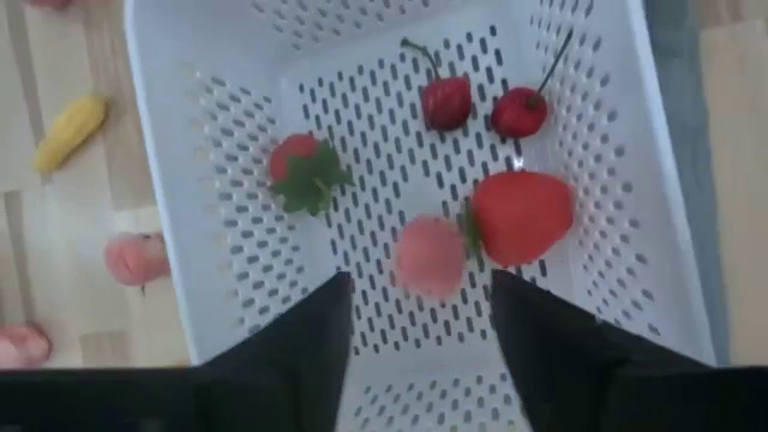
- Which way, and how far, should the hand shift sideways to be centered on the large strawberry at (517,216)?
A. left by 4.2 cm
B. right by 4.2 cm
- B
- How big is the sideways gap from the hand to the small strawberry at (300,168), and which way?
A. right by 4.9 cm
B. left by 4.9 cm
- B
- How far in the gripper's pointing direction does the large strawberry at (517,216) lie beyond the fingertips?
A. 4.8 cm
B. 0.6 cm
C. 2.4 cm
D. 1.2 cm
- A
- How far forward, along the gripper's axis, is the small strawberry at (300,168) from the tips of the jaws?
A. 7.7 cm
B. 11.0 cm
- A
